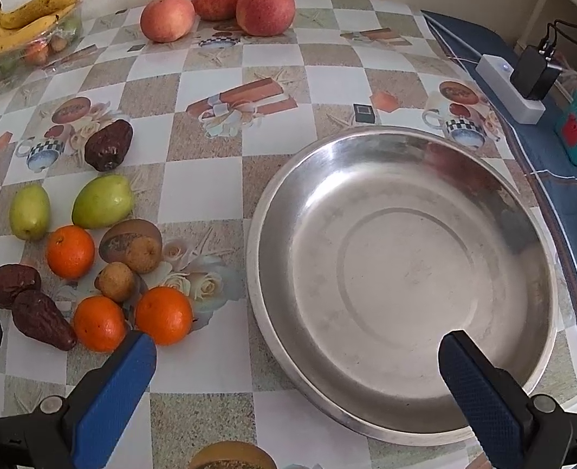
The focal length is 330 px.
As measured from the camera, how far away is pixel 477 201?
0.246 m

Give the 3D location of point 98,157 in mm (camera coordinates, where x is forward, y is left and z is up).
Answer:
(232, 153, 62)

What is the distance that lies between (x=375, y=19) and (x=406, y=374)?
0.463 metres

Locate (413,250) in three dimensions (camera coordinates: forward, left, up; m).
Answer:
(0.233, -0.092, -0.011)

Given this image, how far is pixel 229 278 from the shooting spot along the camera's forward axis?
216 mm

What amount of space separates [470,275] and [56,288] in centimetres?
31.3

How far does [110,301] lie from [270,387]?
11.0cm

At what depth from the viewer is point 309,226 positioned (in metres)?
0.235

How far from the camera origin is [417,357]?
0.640 feet

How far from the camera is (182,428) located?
166 mm

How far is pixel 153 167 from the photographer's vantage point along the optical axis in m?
0.258

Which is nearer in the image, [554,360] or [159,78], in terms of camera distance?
[554,360]

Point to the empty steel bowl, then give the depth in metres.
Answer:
[487,244], 0.236 metres

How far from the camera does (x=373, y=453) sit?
16.1 centimetres

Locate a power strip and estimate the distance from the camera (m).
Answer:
(509, 88), 0.322 m

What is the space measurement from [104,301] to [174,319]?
49 mm

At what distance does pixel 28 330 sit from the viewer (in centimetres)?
16.4

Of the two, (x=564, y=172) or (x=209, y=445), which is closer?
(x=209, y=445)
